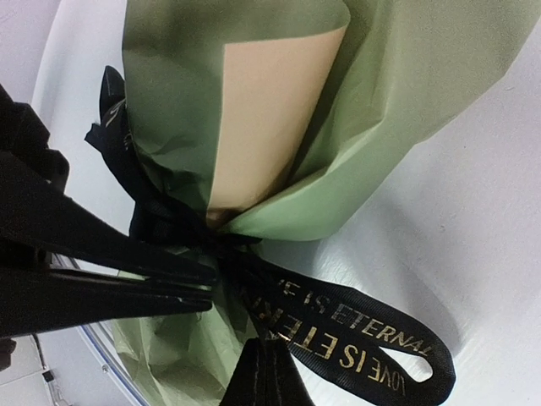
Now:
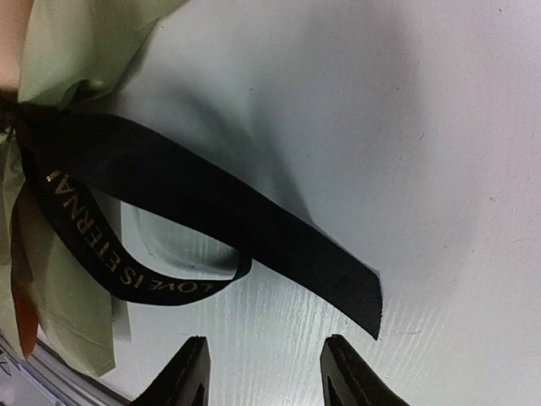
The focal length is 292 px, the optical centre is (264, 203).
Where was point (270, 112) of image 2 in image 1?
[449, 252]
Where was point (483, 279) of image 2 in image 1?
out of view
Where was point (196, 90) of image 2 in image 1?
[391, 199]
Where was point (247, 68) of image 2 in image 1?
[446, 202]
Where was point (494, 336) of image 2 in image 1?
out of view
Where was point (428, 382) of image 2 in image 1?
out of view
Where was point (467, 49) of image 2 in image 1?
out of view
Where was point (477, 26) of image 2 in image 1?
out of view
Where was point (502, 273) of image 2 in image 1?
out of view
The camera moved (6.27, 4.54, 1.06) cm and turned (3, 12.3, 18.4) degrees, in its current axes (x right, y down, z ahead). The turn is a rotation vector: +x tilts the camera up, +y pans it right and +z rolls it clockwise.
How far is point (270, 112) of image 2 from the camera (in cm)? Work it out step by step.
In image 1: (449, 252)
Lens distortion: too large to triangulate
Depth by eye ≈ 12.4 cm
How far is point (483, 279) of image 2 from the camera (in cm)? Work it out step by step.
In image 1: out of view, so can't triangulate
Depth by eye ≈ 10.8 cm
